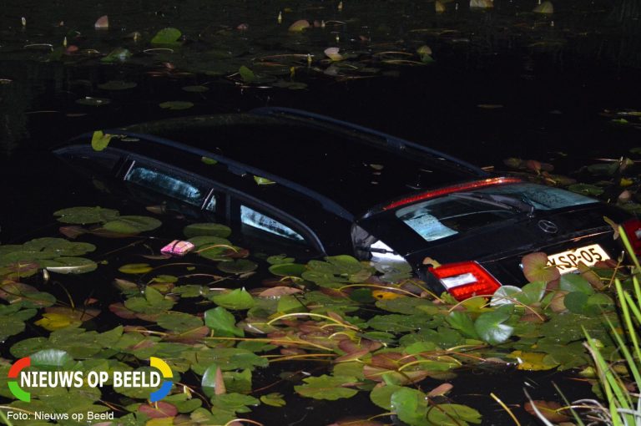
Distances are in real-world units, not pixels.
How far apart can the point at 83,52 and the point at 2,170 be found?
24.4 feet

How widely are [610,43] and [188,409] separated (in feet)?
53.8

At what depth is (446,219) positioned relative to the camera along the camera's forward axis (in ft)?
26.0

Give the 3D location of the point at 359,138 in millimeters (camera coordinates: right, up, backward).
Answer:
(219, 421, -9677)

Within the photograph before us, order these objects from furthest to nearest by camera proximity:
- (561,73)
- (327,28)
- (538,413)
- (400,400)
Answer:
(327,28)
(561,73)
(400,400)
(538,413)

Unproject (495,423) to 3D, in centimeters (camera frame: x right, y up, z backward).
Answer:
(66, -80, -653)

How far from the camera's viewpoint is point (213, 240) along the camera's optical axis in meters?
8.97

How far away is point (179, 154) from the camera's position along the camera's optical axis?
925 cm

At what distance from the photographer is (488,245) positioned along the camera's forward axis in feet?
25.1

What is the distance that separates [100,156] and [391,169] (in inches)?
87.2

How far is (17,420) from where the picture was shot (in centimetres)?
621

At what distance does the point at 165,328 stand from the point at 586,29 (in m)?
16.9

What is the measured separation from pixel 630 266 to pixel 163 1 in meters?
17.9

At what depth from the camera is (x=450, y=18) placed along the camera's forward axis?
24533 mm

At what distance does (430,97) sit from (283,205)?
27.5ft

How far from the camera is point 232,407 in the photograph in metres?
6.47

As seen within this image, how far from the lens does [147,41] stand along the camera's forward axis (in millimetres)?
20229

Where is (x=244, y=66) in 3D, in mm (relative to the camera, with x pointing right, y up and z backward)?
(-758, 1454, -17059)

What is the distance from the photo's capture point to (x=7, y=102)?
49.0 feet

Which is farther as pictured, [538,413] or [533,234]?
[533,234]

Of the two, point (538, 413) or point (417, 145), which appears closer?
point (538, 413)

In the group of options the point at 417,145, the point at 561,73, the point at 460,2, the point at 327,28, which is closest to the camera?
the point at 417,145

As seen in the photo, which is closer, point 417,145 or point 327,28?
point 417,145
